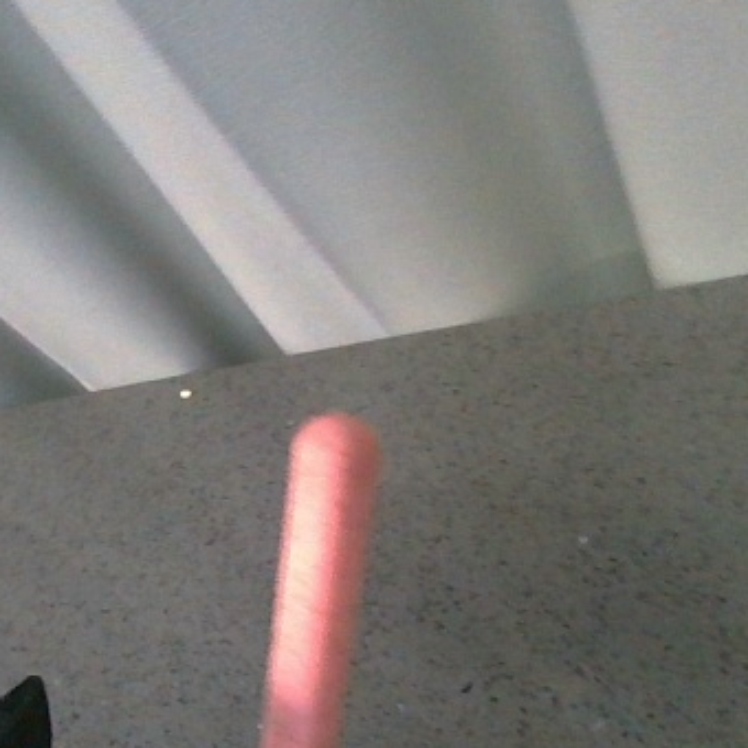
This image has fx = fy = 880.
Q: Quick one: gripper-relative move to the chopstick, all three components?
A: 8 mm left, 1 mm up and 0 mm back.
